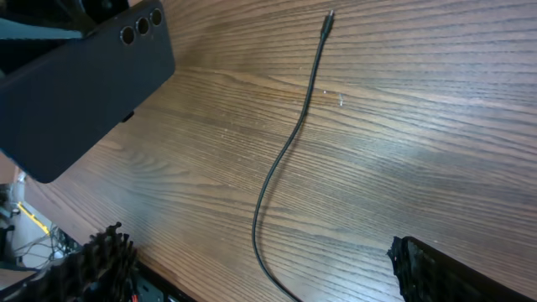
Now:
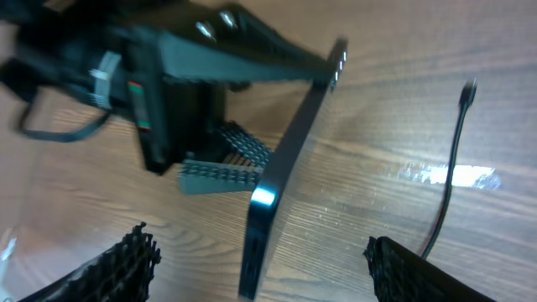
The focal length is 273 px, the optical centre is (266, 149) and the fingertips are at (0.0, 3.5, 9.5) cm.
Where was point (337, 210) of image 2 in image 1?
[233, 130]
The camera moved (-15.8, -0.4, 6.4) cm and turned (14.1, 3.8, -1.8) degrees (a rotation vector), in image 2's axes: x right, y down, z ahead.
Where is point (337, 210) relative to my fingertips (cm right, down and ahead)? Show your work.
Same point in image 1: (233, 130)
Lens distortion: small
Corrected for the turn = (233, 130) rotated by (-14.1, -3.8, 1.8) degrees = (213, 197)
Shift in x = 213 - 337 = -124 px
Pixels from centre = 213 - 266 = -53 px
Depth = (focal length · move right - pixels from centre · move ahead) / shift = (273 · (-15.8) - (-53) · 6.4) / (-124) = (-4313.4 - (-339.2)) / (-124) = -3974.2 / (-124) = 32.0 cm
Right of the camera = (x - centre x) · depth / focal length = (337 - 266) · 32.0 / 273 = 8.3 cm
Down from the camera = (y - centre y) · depth / focal length = (210 - 149) · 32.0 / 273 = 7.2 cm
From the fingertips = (right, down, depth) - fingertips = (8.3, 7.2, 32.0) - (0.0, 3.5, 9.5) = (8.3, 3.7, 22.5) cm
Would closing now pinch that exact spot? no
